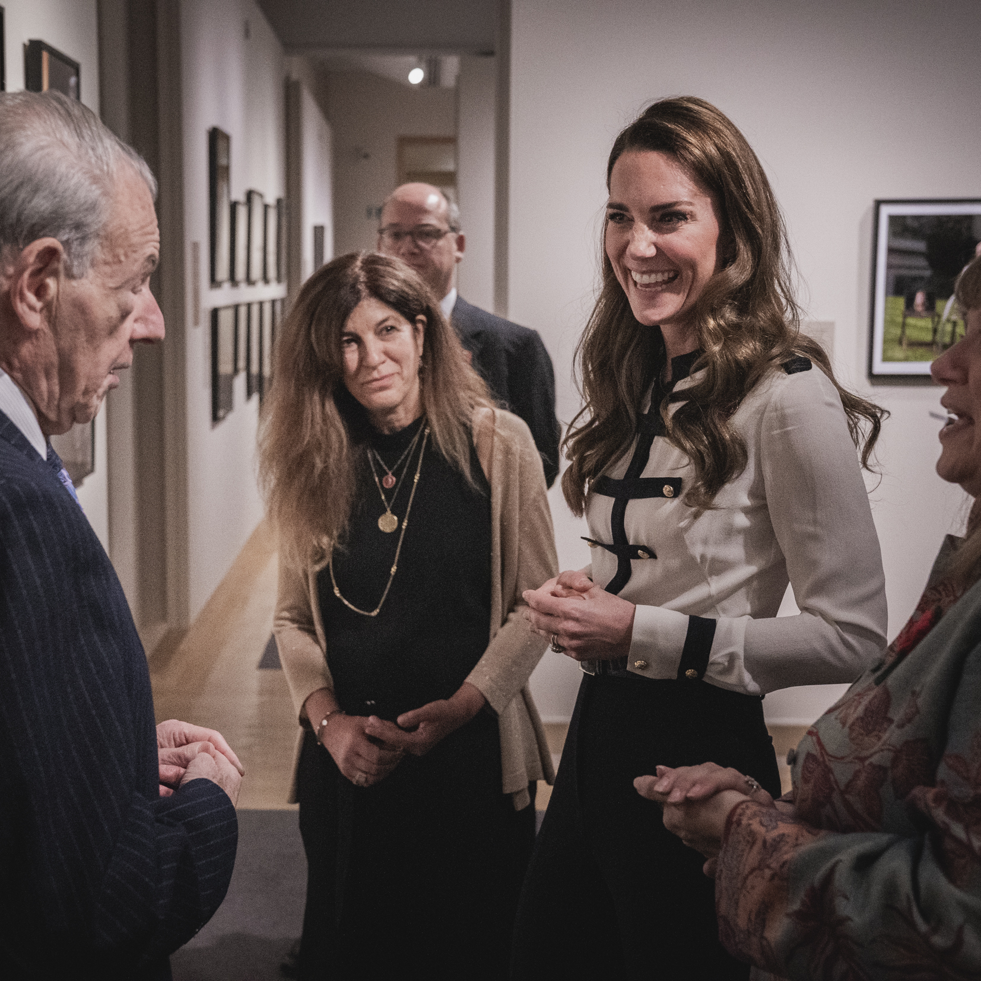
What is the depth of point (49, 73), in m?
3.92
